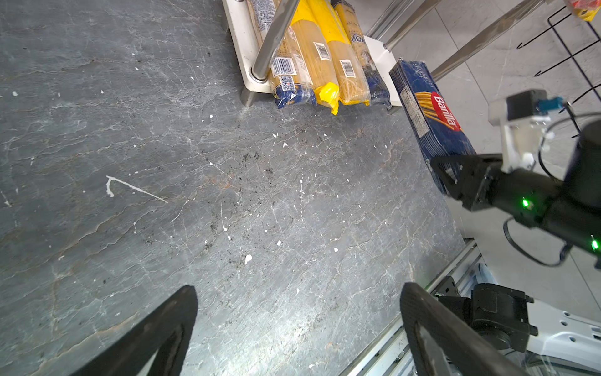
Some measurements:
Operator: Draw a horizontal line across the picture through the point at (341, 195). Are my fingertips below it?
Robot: yes
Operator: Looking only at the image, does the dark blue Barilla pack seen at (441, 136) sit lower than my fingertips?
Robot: no
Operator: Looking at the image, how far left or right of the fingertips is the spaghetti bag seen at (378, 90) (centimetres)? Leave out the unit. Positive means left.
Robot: -17
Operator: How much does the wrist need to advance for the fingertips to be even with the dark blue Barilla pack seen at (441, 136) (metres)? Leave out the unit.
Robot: 0.28
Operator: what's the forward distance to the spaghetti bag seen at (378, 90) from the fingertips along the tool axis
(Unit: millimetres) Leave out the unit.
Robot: 407
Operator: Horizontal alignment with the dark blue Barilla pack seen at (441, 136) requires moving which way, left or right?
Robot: right
